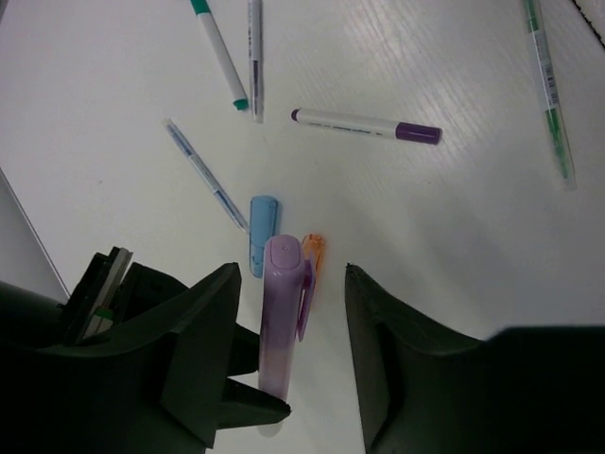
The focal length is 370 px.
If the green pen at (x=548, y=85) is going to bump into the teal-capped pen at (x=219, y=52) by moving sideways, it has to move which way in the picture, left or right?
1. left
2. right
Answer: 1.
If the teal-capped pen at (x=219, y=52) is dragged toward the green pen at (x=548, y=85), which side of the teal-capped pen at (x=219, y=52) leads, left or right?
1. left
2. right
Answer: 2.
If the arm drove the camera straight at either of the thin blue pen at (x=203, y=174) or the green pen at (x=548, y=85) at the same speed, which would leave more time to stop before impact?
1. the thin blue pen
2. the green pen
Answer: 1.
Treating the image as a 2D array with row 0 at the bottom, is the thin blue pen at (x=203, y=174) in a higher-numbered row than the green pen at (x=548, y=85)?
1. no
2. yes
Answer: 1.
